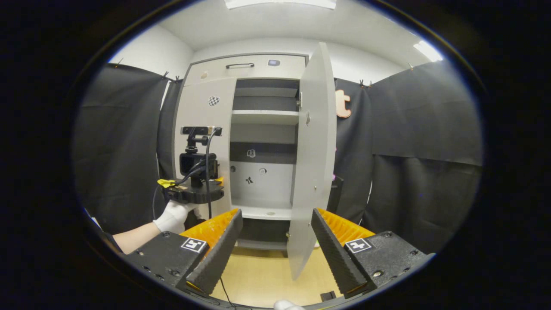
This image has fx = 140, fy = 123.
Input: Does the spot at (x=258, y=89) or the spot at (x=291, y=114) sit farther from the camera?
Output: The spot at (x=258, y=89).
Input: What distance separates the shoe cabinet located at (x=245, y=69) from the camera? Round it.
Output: Roughly 0.41 m.
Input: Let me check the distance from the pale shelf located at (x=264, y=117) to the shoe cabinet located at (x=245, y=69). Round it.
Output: Roughly 0.24 m.
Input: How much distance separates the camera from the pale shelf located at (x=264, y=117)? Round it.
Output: Roughly 0.48 m.
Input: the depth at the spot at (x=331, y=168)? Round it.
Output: Roughly 0.20 m.
